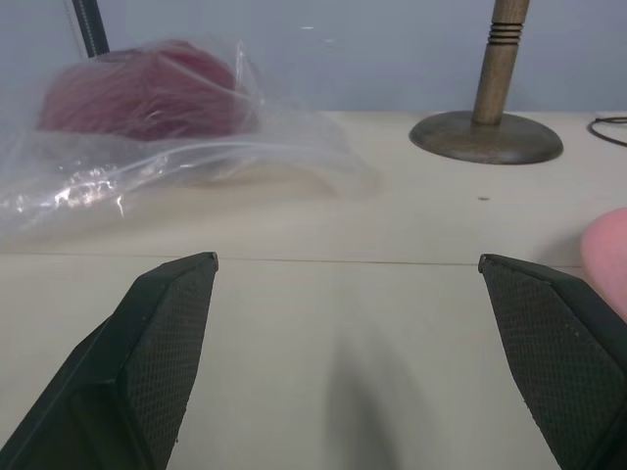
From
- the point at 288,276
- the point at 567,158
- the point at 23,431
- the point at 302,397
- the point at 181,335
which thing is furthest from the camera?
the point at 567,158

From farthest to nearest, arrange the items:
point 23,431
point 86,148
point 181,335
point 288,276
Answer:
point 86,148 → point 288,276 → point 181,335 → point 23,431

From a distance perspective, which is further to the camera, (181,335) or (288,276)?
(288,276)

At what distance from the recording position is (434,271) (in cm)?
22.9

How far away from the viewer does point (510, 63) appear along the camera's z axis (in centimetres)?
41.2

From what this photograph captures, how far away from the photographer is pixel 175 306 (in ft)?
0.24

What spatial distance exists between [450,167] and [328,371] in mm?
280

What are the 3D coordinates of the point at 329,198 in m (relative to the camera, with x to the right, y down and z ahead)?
(0.013, -0.031, 0.322)

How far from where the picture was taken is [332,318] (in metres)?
0.20

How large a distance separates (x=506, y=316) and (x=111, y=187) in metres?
0.27

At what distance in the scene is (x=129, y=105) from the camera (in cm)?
31.4

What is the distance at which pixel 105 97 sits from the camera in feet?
1.04

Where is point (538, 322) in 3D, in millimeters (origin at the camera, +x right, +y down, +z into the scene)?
(45, 17, 76)

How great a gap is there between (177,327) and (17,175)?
0.30 meters

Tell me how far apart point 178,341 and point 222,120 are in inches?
11.82

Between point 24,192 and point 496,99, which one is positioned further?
point 496,99

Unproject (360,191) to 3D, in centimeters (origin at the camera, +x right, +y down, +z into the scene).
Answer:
(4.0, -3.8, 33.4)

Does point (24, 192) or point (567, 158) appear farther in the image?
point (567, 158)

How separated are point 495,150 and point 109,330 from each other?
1.310 feet

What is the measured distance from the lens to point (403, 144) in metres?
0.45

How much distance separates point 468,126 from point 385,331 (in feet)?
1.08

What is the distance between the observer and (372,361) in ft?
0.57

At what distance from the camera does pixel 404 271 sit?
0.757 ft
